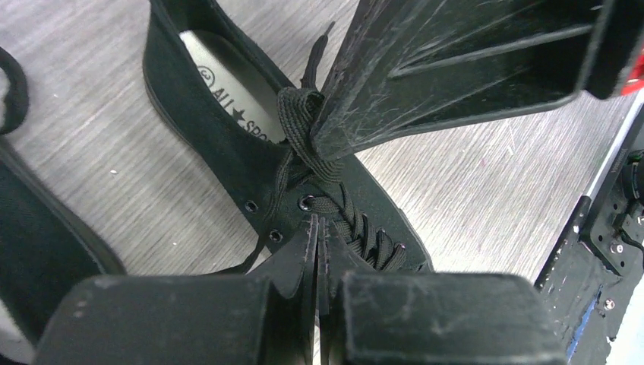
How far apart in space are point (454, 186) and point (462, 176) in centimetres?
1.2

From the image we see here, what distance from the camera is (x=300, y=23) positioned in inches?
9.10

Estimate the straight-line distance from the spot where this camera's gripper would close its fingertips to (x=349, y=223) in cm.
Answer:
3.0

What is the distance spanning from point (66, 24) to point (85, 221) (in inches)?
4.34

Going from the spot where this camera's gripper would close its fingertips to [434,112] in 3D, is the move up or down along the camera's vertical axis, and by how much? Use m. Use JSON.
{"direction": "up", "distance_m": 0.041}

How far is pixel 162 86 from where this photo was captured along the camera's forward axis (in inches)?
6.19

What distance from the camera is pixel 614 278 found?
1.070ft

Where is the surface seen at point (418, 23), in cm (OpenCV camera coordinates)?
(2.5, -4.0, 8.3)

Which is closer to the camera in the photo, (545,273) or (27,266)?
(27,266)

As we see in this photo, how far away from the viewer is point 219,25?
160 millimetres

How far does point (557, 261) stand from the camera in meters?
0.304

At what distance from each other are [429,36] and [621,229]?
0.361 m

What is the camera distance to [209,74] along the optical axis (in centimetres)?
18.7

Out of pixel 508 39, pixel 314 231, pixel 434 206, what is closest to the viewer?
pixel 508 39

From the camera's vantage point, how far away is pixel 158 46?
14.6 cm

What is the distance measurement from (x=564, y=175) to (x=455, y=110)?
0.289 m

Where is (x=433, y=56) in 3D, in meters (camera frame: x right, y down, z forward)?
(0.031, -0.035, 0.090)

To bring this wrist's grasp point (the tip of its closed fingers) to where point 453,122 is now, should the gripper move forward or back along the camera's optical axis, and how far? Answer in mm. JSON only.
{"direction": "back", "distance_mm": 46}

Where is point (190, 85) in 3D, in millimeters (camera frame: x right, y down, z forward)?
(-59, -44, 147)

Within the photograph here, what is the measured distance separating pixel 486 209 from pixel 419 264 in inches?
4.29

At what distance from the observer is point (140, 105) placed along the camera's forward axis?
0.192 meters

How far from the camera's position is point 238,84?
0.626ft

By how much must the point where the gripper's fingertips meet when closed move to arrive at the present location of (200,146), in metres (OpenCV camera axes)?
(-0.057, -0.037, 0.014)

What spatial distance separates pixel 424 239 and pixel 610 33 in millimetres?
192

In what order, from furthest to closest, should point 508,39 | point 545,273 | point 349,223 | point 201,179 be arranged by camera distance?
point 545,273 → point 201,179 → point 349,223 → point 508,39

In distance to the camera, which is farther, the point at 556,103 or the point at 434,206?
the point at 434,206

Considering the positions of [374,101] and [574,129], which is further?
[574,129]
